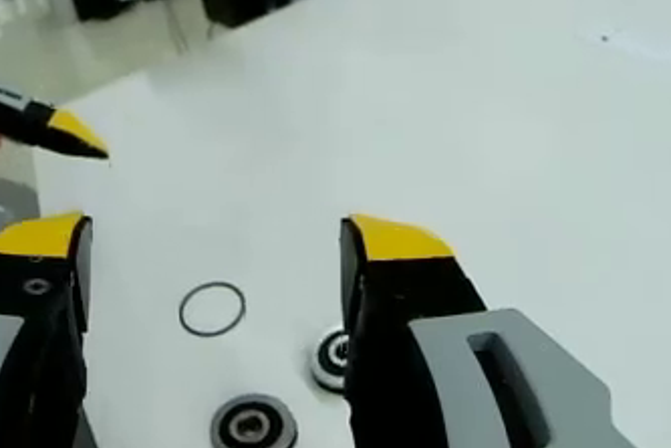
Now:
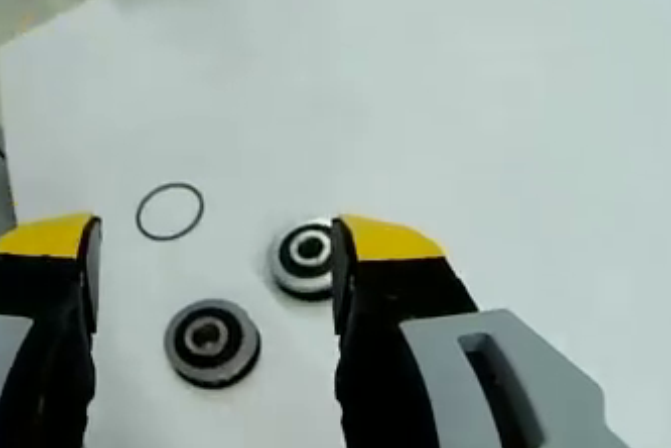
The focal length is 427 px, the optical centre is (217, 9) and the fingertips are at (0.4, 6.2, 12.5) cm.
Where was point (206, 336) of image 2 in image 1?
[249, 426]
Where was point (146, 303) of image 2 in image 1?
[190, 395]
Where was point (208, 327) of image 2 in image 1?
[252, 419]
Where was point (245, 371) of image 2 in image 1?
out of view
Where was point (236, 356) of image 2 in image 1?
[276, 442]
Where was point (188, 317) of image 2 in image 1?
[232, 410]
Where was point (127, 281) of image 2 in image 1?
[171, 372]
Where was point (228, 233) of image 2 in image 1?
[269, 331]
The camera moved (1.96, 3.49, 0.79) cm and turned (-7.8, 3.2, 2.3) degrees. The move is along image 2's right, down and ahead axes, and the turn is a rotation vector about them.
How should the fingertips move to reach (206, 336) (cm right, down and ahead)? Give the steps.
Match in image 1: (249, 426)
Lens distortion: too large to triangulate
Depth by eye ≈ 14.4 cm
Right of the camera ≈ -0.5 cm
Down from the camera ≈ 14.0 cm
From the fingertips = (right, down, depth) - fingertips = (-0.5, 14.0, 14.4) - (0.4, 6.2, 12.5) = (-0.9, 7.8, 1.9) cm
Would closing now pinch that exact spot? no
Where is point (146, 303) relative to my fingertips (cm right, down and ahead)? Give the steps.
Match in image 1: (190, 395)
Lens distortion: too large to triangulate
Depth by eye ≈ 18.3 cm
Right of the camera ≈ -3.7 cm
Down from the camera ≈ 15.4 cm
From the fingertips = (right, down, depth) - fingertips = (-3.7, 15.4, 18.3) - (0.4, 6.2, 12.5) = (-4.1, 9.2, 5.8) cm
Would closing now pinch that exact spot? no
